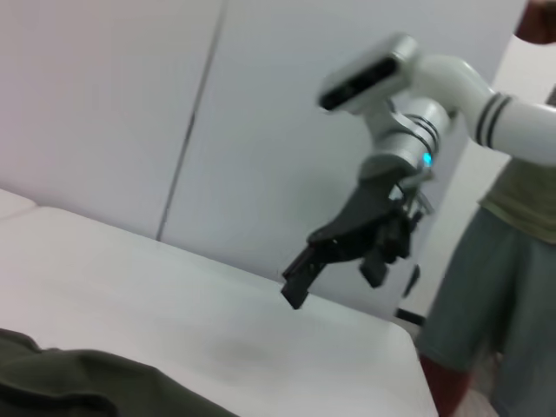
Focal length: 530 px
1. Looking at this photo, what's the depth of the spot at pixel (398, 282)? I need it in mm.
approximately 822 millimeters
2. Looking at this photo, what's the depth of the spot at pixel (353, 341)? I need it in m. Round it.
approximately 0.69 meters
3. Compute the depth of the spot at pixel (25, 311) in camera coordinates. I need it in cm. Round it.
approximately 52 centimeters
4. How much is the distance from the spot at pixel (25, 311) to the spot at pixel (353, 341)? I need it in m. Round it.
approximately 0.39 meters
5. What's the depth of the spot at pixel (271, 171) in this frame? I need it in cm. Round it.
approximately 80 centimeters
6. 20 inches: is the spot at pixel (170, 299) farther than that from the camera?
yes
